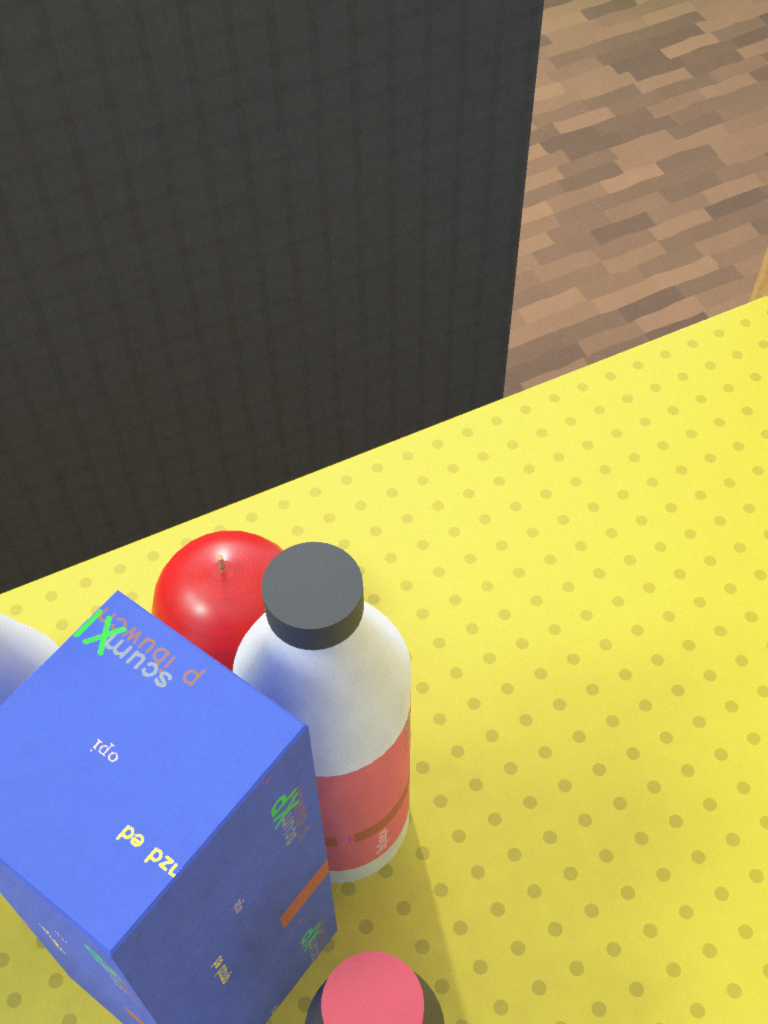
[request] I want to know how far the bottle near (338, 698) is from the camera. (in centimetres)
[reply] 39.7cm
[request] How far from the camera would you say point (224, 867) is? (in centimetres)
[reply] 34.8cm
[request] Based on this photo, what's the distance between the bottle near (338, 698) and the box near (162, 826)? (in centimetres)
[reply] 8.3cm
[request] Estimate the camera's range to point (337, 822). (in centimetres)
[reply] 45.8cm
